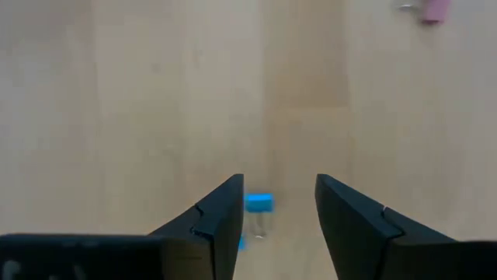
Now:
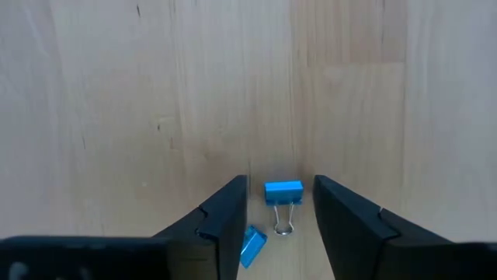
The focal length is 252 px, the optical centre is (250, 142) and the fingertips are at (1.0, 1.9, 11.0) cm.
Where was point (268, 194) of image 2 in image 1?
[247, 203]
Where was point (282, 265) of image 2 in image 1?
[260, 265]
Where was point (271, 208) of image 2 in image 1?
[250, 215]
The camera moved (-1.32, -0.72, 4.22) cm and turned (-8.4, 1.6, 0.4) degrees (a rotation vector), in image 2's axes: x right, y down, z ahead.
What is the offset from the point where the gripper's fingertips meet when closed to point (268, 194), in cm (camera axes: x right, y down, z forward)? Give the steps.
Same point in image 1: (247, 203)
Lens distortion: small
Corrected for the turn = (247, 203) rotated by (8.4, -1.6, -0.4) degrees = (240, 165)
Parallax in y = 165 - 194 = -29 px
Pixels from centre = 165 - 142 = 23 px
Depth = (focal length · move down - pixels from centre · move ahead) / parallax = (252 · (-0.72) - 23 · 4.22) / (-29) = (-181.44 - 97.06) / (-29) = -278.5 / (-29) = 9.6 cm
Right of the camera = (x - centre x) · depth / focal length = (268 - 250) · 9.6 / 252 = 0.7 cm
Down from the camera = (y - centre y) · depth / focal length = (194 - 142) · 9.6 / 252 = 2.0 cm
From the fingertips = (right, down, depth) - fingertips = (0.7, 2.0, 9.6) - (1.0, 1.9, 11.0) = (-0.3, 0.1, -1.4) cm
Between the fingers? yes
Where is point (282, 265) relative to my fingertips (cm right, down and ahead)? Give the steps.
Same point in image 1: (260, 265)
Lens distortion: small
Corrected for the turn = (260, 265) rotated by (8.4, -1.6, -0.4) degrees = (253, 222)
Parallax in y = 222 - 265 = -43 px
Pixels from centre = 222 - 142 = 80 px
Depth = (focal length · move down - pixels from centre · move ahead) / parallax = (252 · (-0.72) - 80 · 4.22) / (-43) = (-181.44 - 337.6) / (-43) = -519.04 / (-43) = 12.1 cm
Right of the camera = (x - centre x) · depth / focal length = (282 - 250) · 12.1 / 252 = 1.5 cm
Down from the camera = (y - centre y) · depth / focal length = (265 - 142) · 12.1 / 252 = 5.9 cm
From the fingertips = (right, down, depth) - fingertips = (1.5, 5.9, 12.1) - (1.0, 1.9, 11.0) = (0.5, 4.0, 1.1) cm
Between the fingers? no
